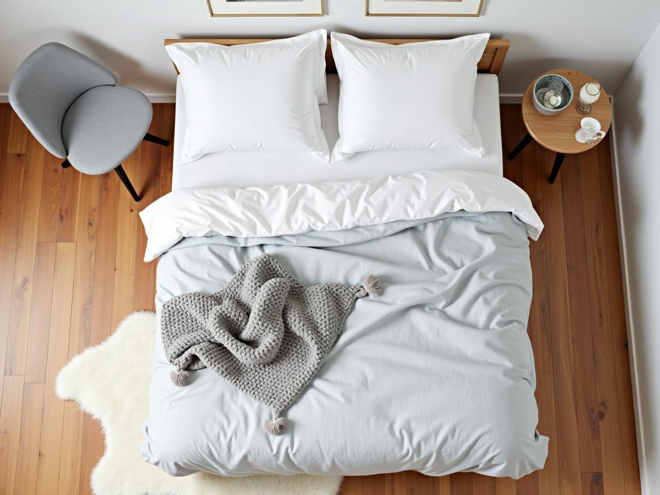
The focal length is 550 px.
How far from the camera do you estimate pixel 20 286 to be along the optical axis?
8.34ft

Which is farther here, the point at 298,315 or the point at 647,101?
the point at 647,101

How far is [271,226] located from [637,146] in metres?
1.65

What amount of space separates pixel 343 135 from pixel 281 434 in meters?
1.13

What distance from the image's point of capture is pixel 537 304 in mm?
2479

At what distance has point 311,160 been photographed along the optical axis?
2193 millimetres

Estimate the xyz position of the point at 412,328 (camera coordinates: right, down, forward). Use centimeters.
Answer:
(29, 28, 192)

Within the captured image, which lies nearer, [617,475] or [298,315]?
[298,315]

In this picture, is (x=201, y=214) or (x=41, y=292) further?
(x=41, y=292)

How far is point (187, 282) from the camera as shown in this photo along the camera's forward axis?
78.7 inches

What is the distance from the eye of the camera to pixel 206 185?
7.13 feet

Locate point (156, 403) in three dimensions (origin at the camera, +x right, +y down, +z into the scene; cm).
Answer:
(-61, 55, 193)

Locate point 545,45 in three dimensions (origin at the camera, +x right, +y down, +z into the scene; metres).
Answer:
(0.91, -0.86, 2.33)

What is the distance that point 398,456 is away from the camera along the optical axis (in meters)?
1.84

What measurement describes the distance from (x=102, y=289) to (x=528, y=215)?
6.19 feet

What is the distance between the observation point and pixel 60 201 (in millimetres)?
2639

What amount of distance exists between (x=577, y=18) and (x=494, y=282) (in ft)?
3.73

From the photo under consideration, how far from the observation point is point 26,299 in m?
2.53

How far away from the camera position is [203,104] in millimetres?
2086

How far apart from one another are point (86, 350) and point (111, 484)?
0.58 meters

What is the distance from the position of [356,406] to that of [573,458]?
44.2 inches
